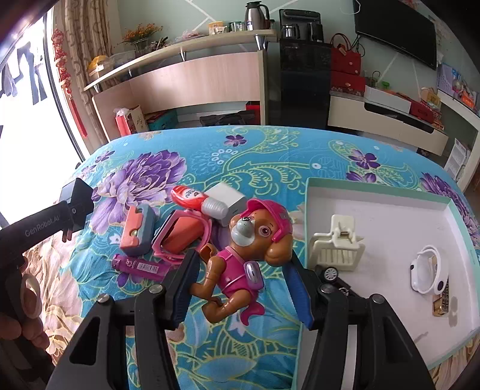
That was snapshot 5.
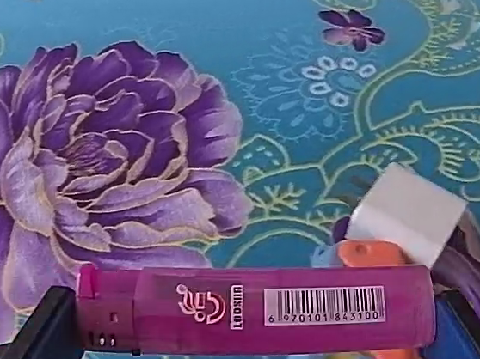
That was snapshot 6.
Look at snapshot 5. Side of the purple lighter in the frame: left.
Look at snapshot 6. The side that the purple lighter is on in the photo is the right.
